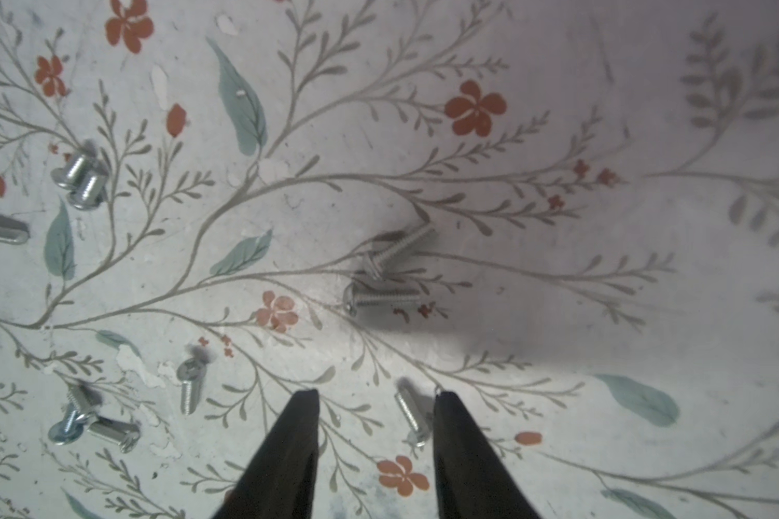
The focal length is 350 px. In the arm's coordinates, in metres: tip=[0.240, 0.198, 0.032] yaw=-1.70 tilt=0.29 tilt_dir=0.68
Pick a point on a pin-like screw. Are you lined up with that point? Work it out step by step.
Pin-like screw: pixel (403, 396)
Going straight down, the gripper lands at: (391, 354)
Gap right in the picture ≈ 0.006 m
Gap up in the picture ≈ -0.012 m
Picture right, in the arm's axes = (cos(yaw), sin(yaw)) = (cos(-1.70), sin(-1.70)) = (-0.129, -0.992)
Picture up, in the arm's axes = (-sin(yaw), cos(yaw)) = (0.992, -0.129)
Move = gap right × picture right + gap up × picture up = 0.006 × (-0.129, -0.992) + (-0.012) × (0.992, -0.129) = (-0.013, -0.004) m
New position = tip + move = (0.240, 0.198) + (-0.013, -0.004) = (0.227, 0.194) m
Length of the move = √((-0.013)² + (-0.004)²) = 0.014 m
Lined up (within 0.02 m)? 0.014 < 0.02, so yes
